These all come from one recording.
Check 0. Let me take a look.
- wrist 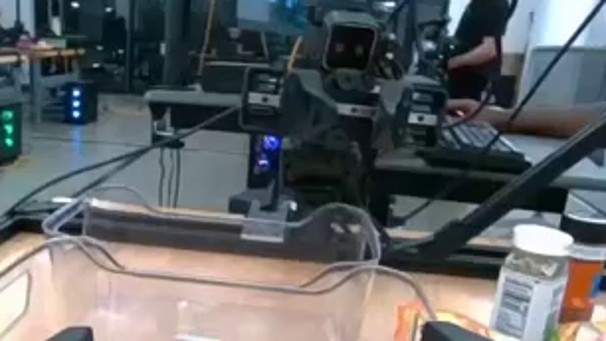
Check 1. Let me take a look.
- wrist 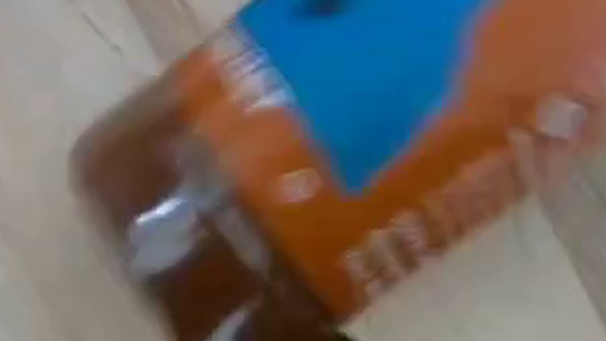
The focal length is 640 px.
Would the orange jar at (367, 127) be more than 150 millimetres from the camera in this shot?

No

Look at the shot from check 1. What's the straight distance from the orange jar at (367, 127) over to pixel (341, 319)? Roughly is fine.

27 millimetres

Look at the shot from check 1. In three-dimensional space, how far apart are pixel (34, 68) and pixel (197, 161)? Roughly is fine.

56 millimetres

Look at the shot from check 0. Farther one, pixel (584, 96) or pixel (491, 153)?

Pixel (584, 96)

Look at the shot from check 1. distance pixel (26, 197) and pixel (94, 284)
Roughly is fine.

22 millimetres

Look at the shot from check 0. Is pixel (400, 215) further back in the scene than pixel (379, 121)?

Yes

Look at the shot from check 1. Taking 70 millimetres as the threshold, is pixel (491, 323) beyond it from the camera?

Yes

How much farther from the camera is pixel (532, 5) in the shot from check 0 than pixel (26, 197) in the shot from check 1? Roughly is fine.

4615 millimetres

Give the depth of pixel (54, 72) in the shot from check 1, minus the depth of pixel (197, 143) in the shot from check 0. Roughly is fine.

-1217 millimetres

